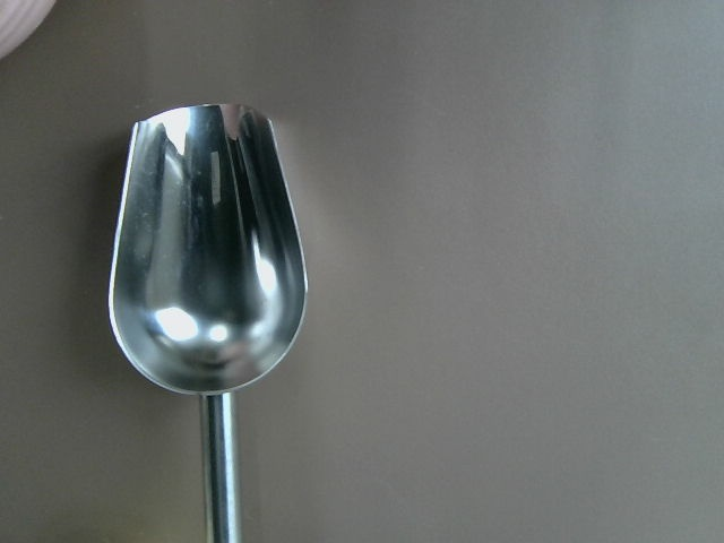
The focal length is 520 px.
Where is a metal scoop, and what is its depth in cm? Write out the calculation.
Pixel: (209, 284)
Endpoints: (109, 309), (298, 333)
Apparent size = sqrt((298 - 109)**2 + (333 - 309)**2) = 191 px
Real size ~ 9.1 cm
Depth = focal length * real size / apparent size = 520 * 9.1 / 191 = 24.8 cm
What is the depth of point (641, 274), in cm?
28.1
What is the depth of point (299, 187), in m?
0.28
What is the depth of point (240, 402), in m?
0.29
